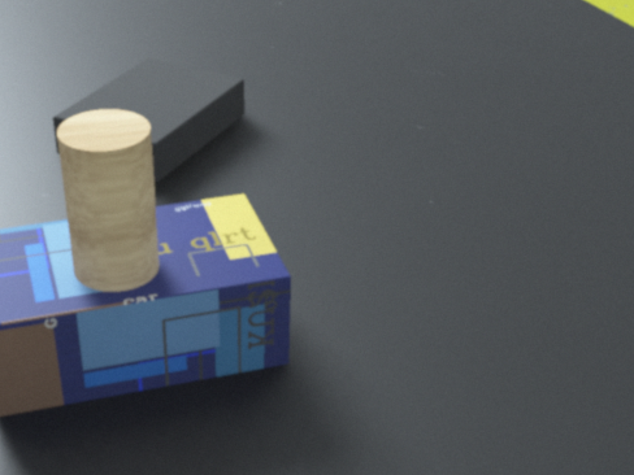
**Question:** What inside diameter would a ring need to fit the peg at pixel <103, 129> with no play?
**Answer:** 3.4 centimetres

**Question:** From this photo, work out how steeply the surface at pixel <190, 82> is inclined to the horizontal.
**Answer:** 0°

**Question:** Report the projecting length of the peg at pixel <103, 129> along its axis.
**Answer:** 6.1 centimetres

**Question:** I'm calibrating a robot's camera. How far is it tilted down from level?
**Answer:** 32°

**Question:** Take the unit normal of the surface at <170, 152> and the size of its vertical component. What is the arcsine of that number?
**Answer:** 0°

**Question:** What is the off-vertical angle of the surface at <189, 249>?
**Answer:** 90°

